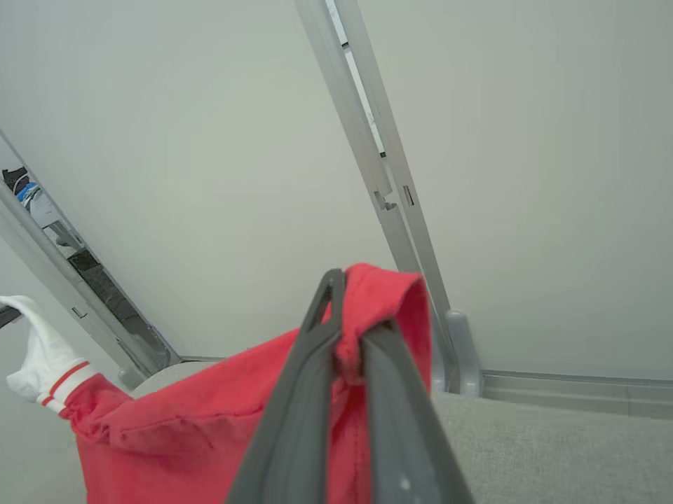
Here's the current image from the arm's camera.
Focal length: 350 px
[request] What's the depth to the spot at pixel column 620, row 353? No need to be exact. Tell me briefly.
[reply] Roughly 54 cm from the viewpoint.
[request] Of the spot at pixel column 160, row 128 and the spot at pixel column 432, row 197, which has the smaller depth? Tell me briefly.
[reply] It's the spot at pixel column 432, row 197.
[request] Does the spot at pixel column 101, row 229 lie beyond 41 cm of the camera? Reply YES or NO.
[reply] YES.
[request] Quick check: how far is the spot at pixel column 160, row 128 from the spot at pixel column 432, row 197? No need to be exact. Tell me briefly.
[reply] Looks like 57 cm.
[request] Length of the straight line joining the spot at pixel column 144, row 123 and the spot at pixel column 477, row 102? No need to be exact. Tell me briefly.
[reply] approx 66 cm
